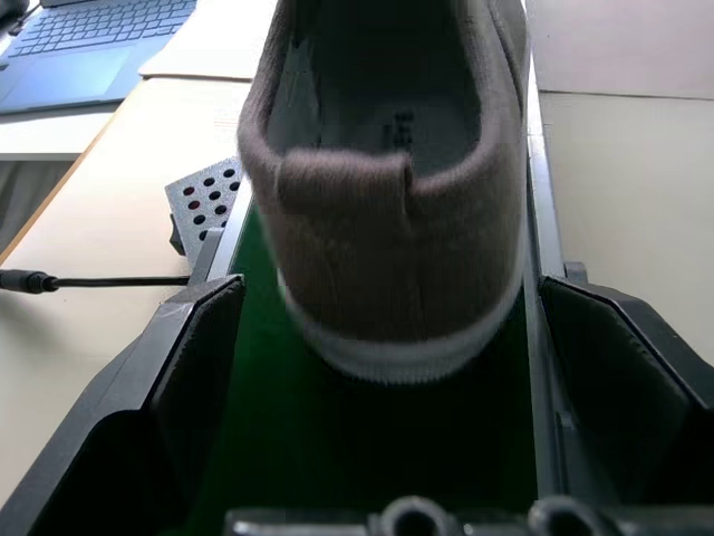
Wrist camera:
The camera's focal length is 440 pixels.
point (123,172) depth value: 0.240 m
point (492,225) → point (322,181) length: 0.031 m
point (404,385) camera range: 0.098 m
camera depth of point (492,225): 0.075 m
